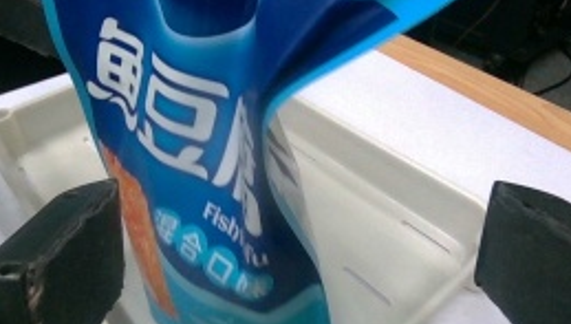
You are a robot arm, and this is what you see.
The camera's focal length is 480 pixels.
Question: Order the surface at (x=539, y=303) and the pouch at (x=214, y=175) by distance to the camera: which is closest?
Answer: surface at (x=539, y=303)

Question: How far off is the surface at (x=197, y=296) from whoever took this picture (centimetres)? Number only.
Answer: 18.5

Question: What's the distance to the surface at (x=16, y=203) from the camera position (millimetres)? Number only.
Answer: 332

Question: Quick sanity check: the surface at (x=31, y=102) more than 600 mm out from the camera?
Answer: no

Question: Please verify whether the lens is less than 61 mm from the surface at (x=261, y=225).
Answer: no

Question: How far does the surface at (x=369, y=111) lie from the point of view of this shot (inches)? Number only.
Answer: 16.5

